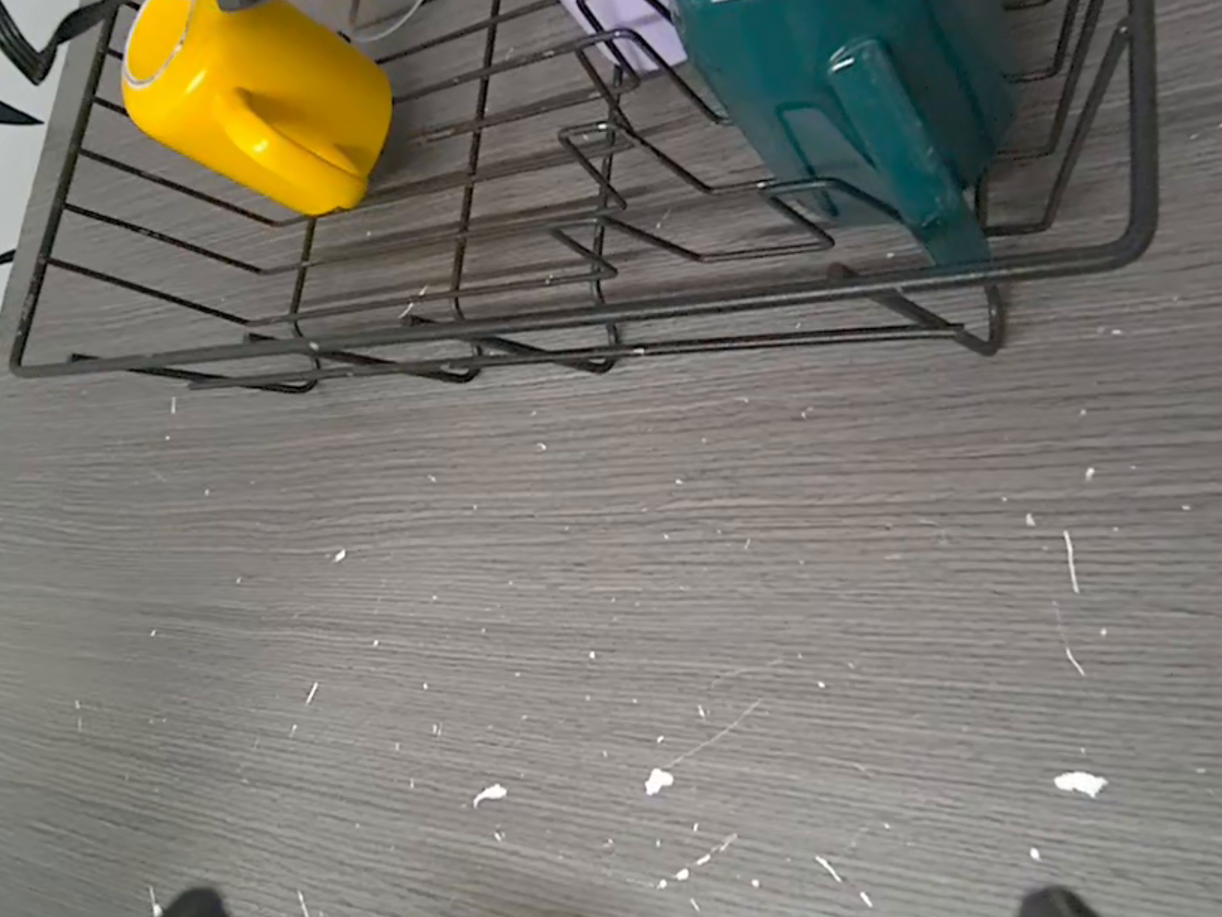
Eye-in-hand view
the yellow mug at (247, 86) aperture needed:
7.5 centimeters
